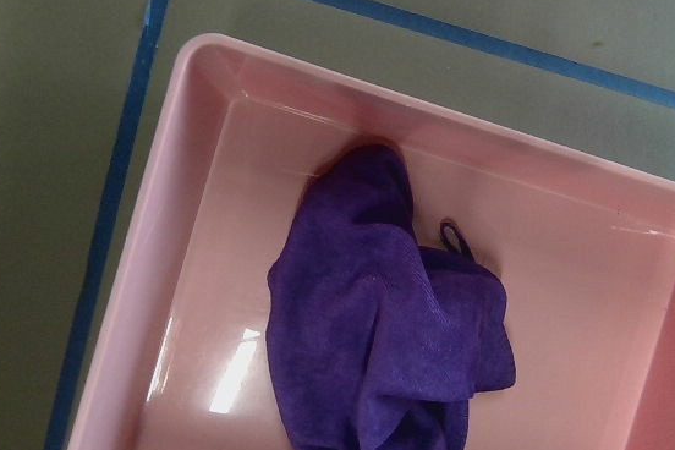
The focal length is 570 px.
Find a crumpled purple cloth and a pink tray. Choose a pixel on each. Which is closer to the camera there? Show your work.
Crumpled purple cloth: at (387, 362), depth ≈ 27.2 cm
Pink tray: at (203, 265), depth ≈ 32.6 cm
Compare the depths: 27.2 < 32.6
Closer to the camera: crumpled purple cloth
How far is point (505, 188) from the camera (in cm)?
34.7
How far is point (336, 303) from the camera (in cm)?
30.1
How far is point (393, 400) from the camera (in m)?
0.281
